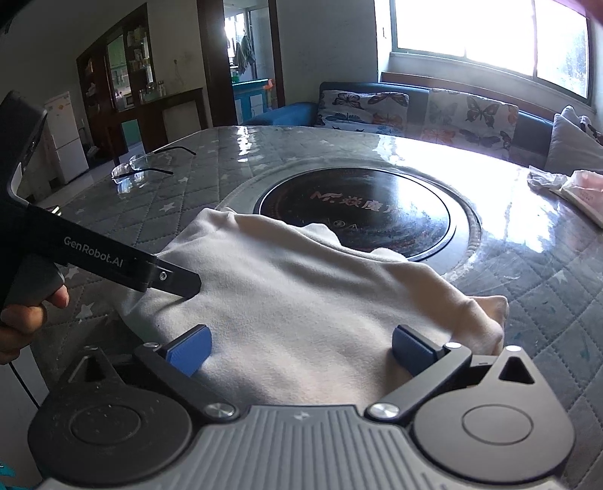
Looking at this photo, what's the depth of the spot at 167,59? A rough figure will do. Write numbers in words. Answer: two hundred seventeen centimetres
The spot at 275,303 vs the spot at 483,64: is the first one farther from the camera? Answer yes or no. Answer: no
Quick sanity check: the spot at 304,41 more than 300 centimetres out from the camera? Answer yes or no. Answer: no
What's the range from the camera to the spot at 470,379? A rough figure will do. Write numbers in words. Answer: seven centimetres
How far back from the lens is the spot at 383,313? A rough figure will do. Write numbers in words. Answer: seventeen centimetres
What's the length of the vector from the spot at 167,59 to the spot at 127,302? A rough figure will do. Write numbers in words. Answer: three hundred twenty-six centimetres
What's the z-distance of the spot at 127,302 from the camera? A rough figure will do. Write numbers in words. Answer: seventeen centimetres
